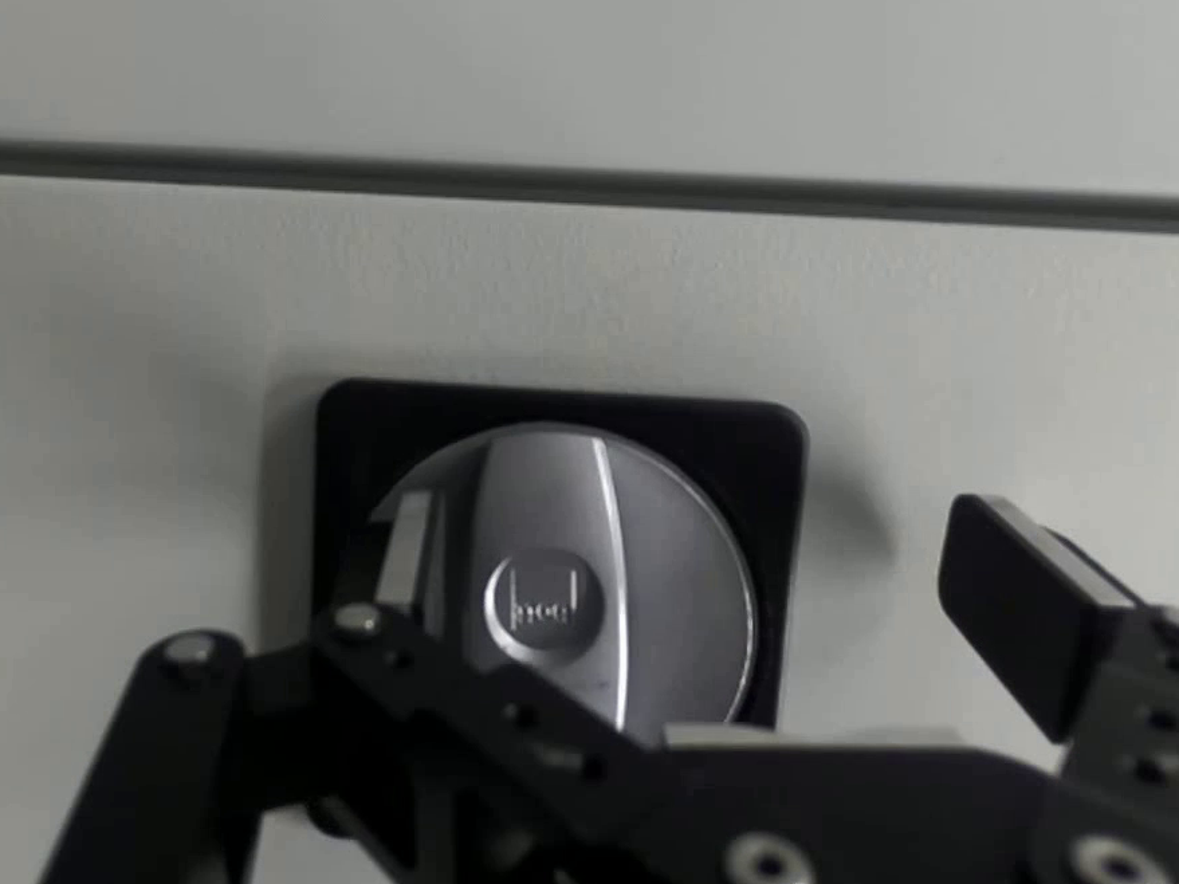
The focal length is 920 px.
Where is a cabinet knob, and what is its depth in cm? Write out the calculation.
Position in the image: (588, 573)
Edges: (396, 484), (755, 642)
Size in pixels = sqrt((755 - 396)^2 + (642 - 484)^2) = 392 px
Physical size: about 7.0 cm
Depth = focal length * physical size / size in pixels = 920 * 7.0 / 392 = 16.4 cm
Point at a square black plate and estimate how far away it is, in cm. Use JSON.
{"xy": [763, 444], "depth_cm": 16.0}
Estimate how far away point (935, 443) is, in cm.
16.4
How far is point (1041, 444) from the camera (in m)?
0.164
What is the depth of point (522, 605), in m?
0.155
